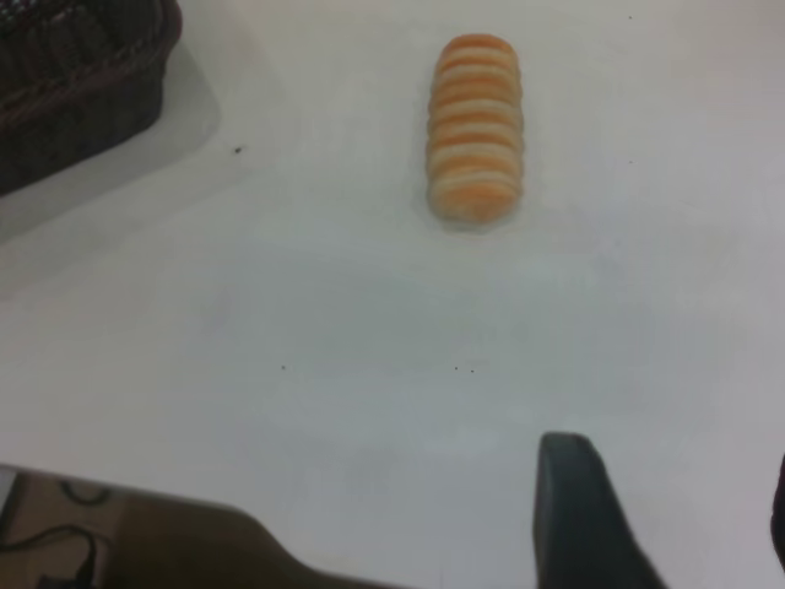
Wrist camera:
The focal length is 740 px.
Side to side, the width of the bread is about 6.3 cm.
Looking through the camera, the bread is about 47.8 cm away.
